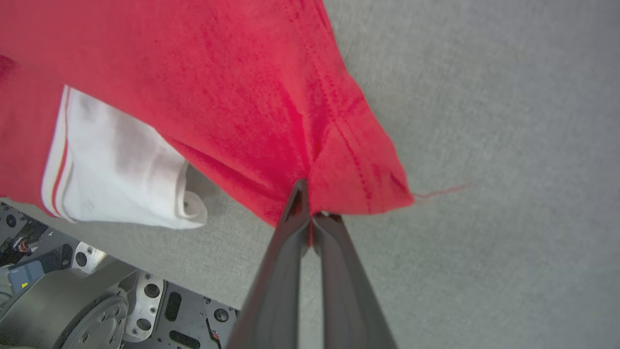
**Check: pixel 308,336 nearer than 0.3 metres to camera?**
Yes.

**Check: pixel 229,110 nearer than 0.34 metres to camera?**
Yes.

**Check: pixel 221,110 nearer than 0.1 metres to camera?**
No.

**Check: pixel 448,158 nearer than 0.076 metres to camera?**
No.

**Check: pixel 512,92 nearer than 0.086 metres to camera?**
No.

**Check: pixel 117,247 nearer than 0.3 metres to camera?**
Yes.

